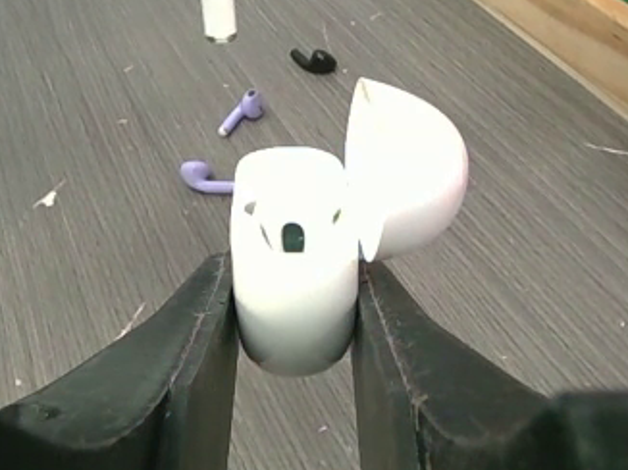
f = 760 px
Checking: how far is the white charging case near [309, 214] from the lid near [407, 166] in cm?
1.7 cm
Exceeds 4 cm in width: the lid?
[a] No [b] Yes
a
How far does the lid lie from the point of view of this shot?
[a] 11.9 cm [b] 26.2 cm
a
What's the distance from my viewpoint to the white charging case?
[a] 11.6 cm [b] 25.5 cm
a
